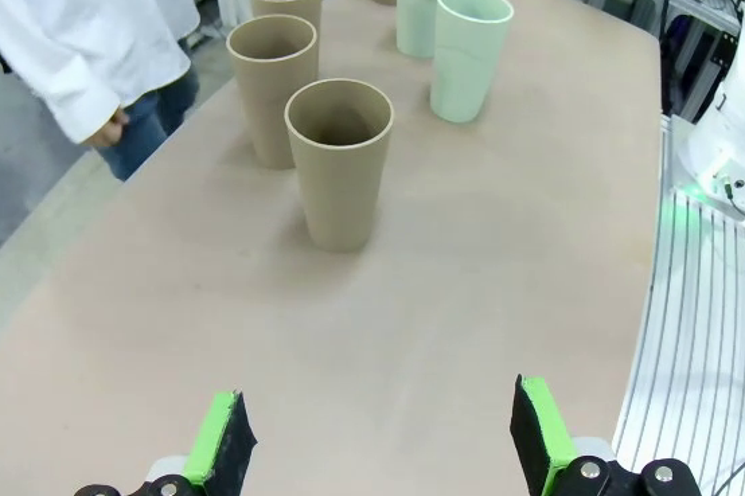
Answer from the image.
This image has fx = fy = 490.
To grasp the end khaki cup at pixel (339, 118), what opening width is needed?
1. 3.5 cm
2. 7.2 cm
2.
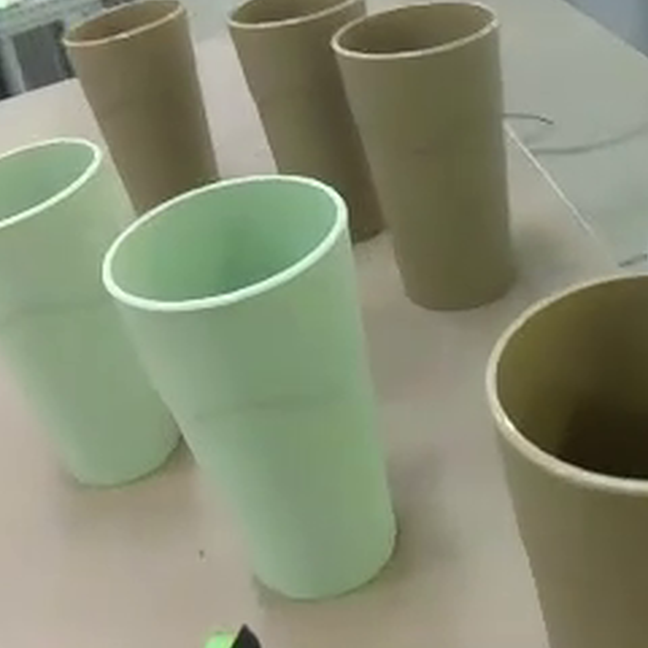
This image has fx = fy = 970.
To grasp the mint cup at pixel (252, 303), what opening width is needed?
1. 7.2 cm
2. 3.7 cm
1.
